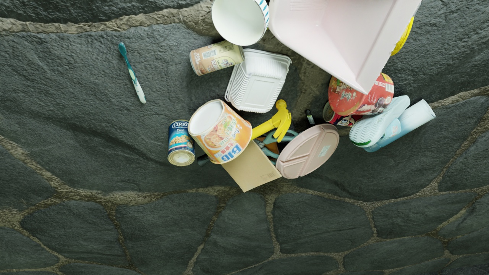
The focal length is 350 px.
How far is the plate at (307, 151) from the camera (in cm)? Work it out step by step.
Edges: (280, 174), (336, 127)
True size parallel to the image plane: about 22.4 cm
Apparent size = sqrt((336 - 280)^2 + (174 - 127)^2) = 73 px
Depth = focal length * true size / apparent size = 350 * 22.4 / 73 = 107.4 cm
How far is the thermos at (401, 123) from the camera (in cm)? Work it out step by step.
Edges: (363, 148), (431, 107)
True size parallel to the image plane: about 23.9 cm
Apparent size = sqrt((431 - 363)^2 + (148 - 107)^2) = 79 px
Depth = focal length * true size / apparent size = 350 * 23.9 / 79 = 105.9 cm
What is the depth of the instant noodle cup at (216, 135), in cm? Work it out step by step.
Edges: (201, 106), (240, 154)
True size parallel to the image plane: about 16.5 cm
Apparent size = sqrt((240 - 201)^2 + (154 - 106)^2) = 62 px
Depth = focal length * true size / apparent size = 350 * 16.5 / 62 = 93.1 cm
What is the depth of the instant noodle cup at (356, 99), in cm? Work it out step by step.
Edges: (328, 96), (394, 91)
True size parallel to the image plane: about 16.7 cm
Apparent size = sqrt((394 - 328)^2 + (96 - 91)^2) = 66 px
Depth = focal length * true size / apparent size = 350 * 16.7 / 66 = 88.6 cm
